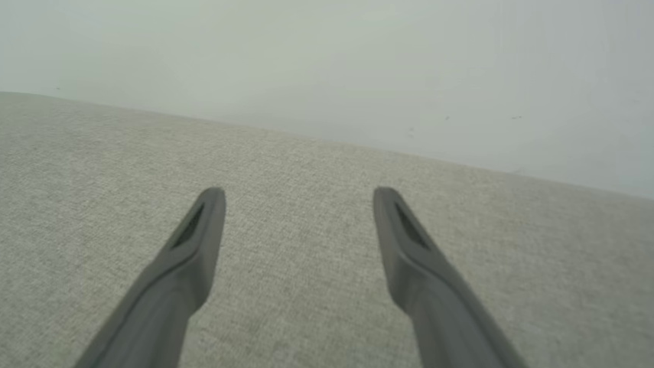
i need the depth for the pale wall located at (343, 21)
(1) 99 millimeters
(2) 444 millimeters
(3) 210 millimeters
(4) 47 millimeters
2
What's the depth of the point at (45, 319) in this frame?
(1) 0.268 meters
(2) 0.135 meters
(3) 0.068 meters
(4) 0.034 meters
2
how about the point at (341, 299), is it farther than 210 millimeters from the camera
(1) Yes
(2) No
2
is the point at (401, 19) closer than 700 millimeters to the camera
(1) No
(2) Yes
2
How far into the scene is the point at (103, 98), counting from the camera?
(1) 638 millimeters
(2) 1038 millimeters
1
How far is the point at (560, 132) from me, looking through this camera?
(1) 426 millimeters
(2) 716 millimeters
1
